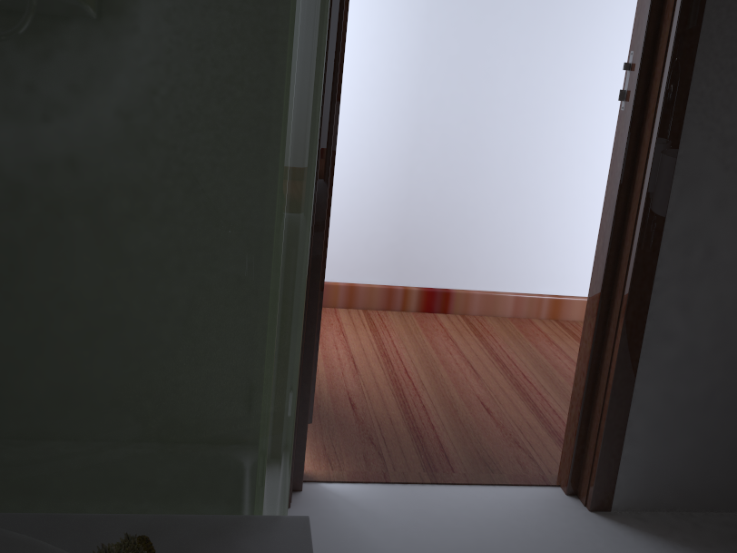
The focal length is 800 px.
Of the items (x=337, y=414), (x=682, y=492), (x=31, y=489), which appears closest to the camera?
(x=31, y=489)

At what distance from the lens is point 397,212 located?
3.39m

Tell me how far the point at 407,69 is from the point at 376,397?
140 centimetres

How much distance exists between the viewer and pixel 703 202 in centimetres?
185

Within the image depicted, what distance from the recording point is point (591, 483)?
203 centimetres

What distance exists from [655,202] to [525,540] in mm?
835

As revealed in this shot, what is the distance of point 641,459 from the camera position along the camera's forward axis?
2.01 metres

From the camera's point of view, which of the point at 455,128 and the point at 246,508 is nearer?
the point at 246,508

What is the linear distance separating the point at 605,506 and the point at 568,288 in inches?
65.7

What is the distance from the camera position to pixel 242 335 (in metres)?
1.01

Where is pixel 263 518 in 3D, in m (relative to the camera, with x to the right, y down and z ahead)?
(-0.14, 0.31, 1.05)

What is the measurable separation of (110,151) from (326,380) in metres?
1.82

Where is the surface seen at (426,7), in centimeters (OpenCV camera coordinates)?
(23, -107, 318)

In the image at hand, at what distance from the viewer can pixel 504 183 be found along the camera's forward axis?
3419mm

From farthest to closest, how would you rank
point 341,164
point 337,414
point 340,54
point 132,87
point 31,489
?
1. point 341,164
2. point 337,414
3. point 340,54
4. point 31,489
5. point 132,87

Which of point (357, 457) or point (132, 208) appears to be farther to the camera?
point (357, 457)

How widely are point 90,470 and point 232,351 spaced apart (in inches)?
9.3

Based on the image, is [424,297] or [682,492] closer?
[682,492]

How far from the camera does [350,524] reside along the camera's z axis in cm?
188

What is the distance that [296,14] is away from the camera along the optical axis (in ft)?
2.99

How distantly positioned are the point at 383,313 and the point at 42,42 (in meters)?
2.62

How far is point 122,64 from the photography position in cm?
90

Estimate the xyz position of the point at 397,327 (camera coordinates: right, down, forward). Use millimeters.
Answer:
(120, 206, 3280)
